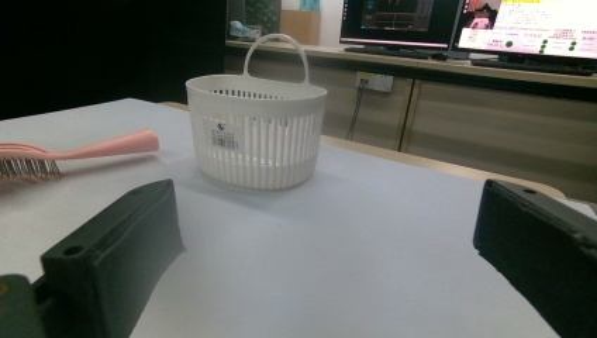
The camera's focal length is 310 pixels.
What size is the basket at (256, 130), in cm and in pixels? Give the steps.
Real span ≈ 14.6 cm
Edge pixels: (190, 123), (324, 105)
Span in the image = √((324 - 190)² + (123 - 105)²) = 135 px
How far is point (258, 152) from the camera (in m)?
0.308
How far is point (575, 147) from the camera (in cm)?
123.3
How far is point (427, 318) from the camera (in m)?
0.194
